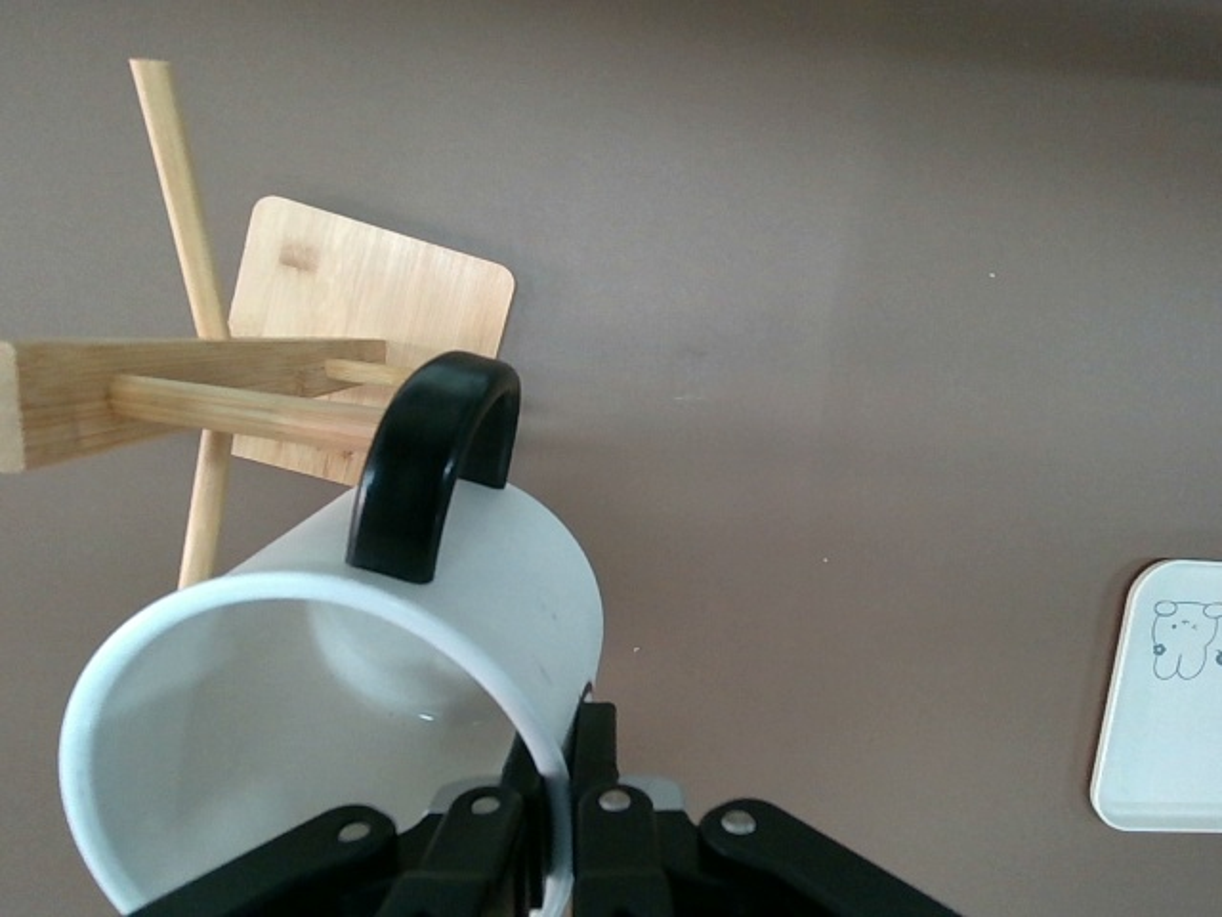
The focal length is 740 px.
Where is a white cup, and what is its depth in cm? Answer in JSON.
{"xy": [298, 686], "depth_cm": 18.6}
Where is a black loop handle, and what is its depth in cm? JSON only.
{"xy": [447, 428], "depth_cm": 12.5}
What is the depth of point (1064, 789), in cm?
57.0
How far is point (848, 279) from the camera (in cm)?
48.8
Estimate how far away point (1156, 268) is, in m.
0.509
